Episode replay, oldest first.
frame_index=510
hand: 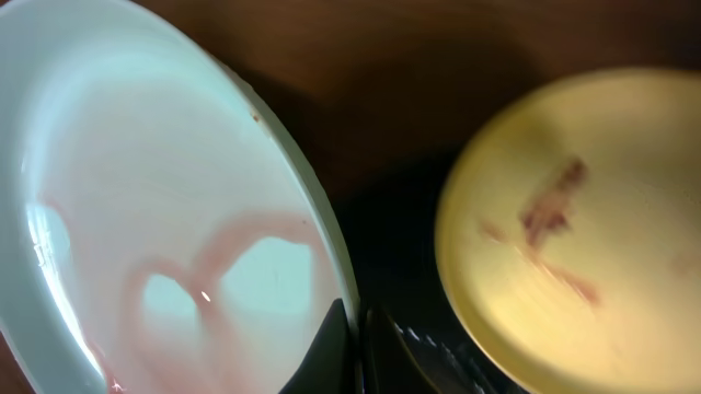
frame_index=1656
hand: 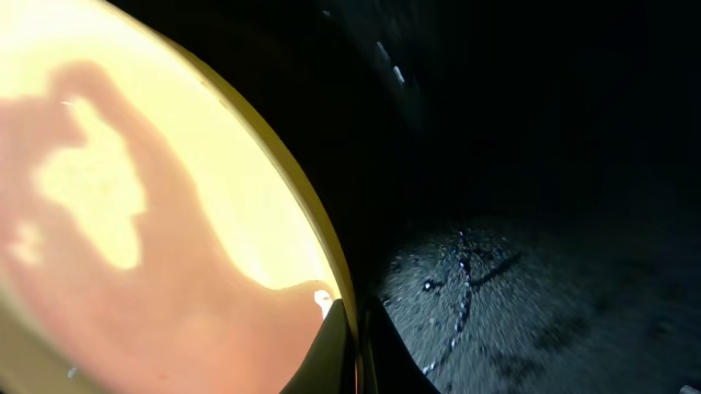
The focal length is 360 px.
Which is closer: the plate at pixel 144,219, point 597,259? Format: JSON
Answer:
{"estimate": "point 597,259"}
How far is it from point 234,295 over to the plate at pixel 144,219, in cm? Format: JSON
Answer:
{"estimate_cm": 4.1}
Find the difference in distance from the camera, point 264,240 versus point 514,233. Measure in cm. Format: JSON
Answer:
{"estimate_cm": 2.1}
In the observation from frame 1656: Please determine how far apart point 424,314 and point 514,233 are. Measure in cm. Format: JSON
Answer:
{"estimate_cm": 3.7}
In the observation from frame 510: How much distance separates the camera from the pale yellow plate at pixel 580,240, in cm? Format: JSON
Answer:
{"estimate_cm": 20.8}
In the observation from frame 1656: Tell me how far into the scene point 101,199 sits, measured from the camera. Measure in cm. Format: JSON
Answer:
{"estimate_cm": 12.7}
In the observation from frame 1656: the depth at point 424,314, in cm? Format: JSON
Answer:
{"estimate_cm": 10.9}
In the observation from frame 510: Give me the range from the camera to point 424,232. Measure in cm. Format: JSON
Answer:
{"estimate_cm": 25.6}
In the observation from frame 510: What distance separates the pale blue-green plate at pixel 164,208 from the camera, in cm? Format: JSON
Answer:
{"estimate_cm": 14.0}
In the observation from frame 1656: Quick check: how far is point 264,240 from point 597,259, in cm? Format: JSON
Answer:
{"estimate_cm": 9.3}
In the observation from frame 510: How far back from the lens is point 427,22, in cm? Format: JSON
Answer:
{"estimate_cm": 28.6}
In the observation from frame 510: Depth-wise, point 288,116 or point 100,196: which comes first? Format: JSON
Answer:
{"estimate": "point 100,196"}
